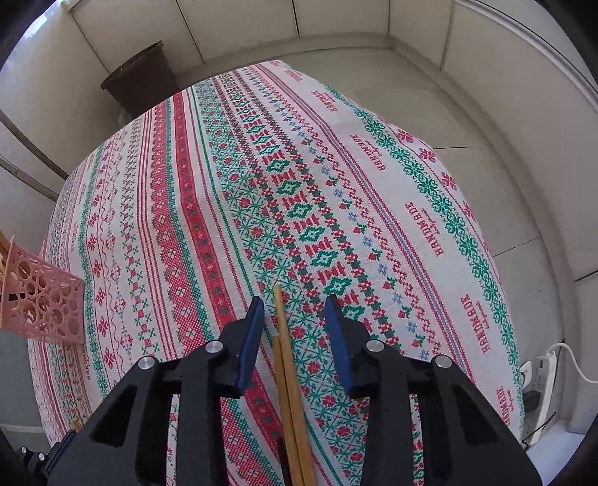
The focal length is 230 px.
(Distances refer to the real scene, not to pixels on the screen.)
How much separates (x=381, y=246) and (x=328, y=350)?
0.224 ft

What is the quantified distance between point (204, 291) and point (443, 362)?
0.448ft

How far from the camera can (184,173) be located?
0.558 ft

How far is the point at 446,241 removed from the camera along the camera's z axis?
0.416ft

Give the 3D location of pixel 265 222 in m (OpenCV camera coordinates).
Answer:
(-0.019, -0.016, 0.148)

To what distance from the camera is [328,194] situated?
149 millimetres

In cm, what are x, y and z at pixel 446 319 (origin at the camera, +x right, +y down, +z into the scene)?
(9.0, 4.3, 11.0)

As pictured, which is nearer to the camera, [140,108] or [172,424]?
[172,424]

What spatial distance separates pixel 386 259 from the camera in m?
0.129

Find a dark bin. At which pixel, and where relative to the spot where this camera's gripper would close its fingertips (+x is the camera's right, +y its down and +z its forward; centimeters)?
(142,79), offset (-48.2, -56.7, 32.7)

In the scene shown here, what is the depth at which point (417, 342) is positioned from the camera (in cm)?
10.9

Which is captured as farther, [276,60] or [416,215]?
[276,60]

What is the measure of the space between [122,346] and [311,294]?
15.6 centimetres

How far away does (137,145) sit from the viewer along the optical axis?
0.208 meters

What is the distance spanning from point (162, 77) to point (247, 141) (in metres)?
0.717

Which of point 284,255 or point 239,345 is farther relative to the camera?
point 284,255

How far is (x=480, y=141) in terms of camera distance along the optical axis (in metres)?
0.461

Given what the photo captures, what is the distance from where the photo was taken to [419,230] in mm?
132
